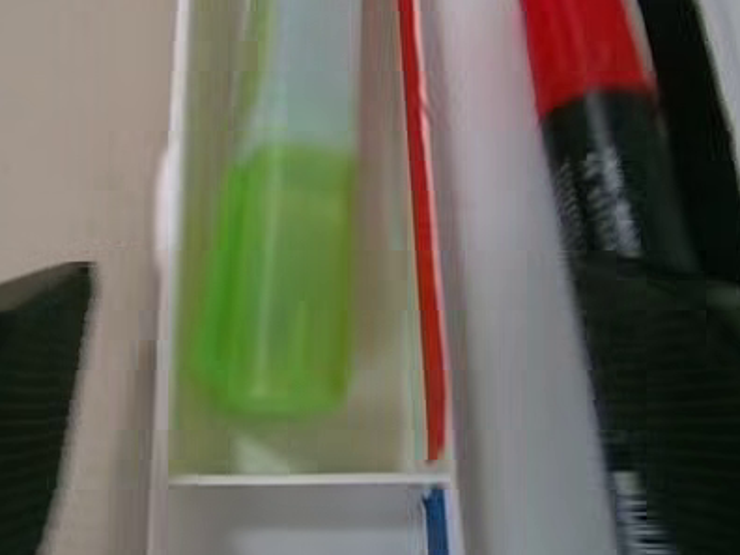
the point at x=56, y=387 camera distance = 8.3 cm
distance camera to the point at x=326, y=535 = 11.8 cm
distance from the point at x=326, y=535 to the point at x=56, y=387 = 5.3 cm
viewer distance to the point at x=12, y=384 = 6.8 cm
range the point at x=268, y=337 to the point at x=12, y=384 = 4.3 cm
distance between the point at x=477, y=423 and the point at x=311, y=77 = 6.3 cm
